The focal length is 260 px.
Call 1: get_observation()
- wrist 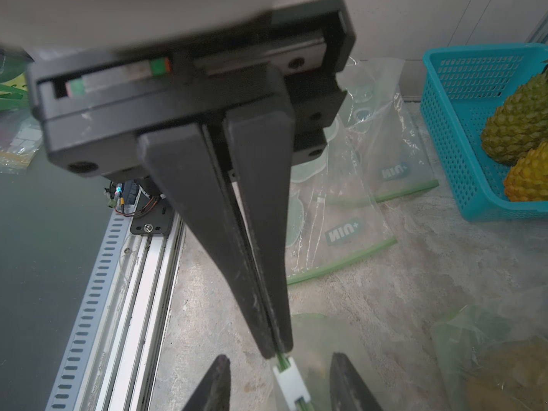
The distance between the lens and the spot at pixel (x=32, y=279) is 17.9 inches.
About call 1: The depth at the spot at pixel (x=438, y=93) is 19.1 inches.
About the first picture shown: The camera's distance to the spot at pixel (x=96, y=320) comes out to 16.4 inches.
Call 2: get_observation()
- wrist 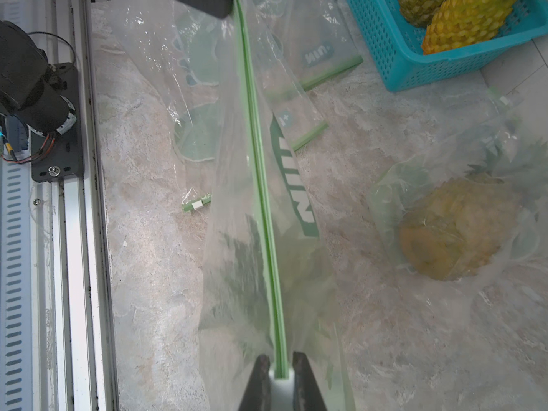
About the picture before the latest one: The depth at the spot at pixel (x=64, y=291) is 17.4 inches.
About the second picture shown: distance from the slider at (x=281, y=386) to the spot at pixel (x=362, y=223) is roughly 14.6 inches
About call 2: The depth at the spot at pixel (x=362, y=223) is 16.5 inches.
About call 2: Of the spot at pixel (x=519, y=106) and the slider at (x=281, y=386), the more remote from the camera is the spot at pixel (x=519, y=106).
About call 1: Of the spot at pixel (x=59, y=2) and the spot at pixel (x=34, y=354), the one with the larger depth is the spot at pixel (x=34, y=354).
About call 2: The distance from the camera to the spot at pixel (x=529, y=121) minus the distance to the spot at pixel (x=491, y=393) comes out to 3.3 inches.
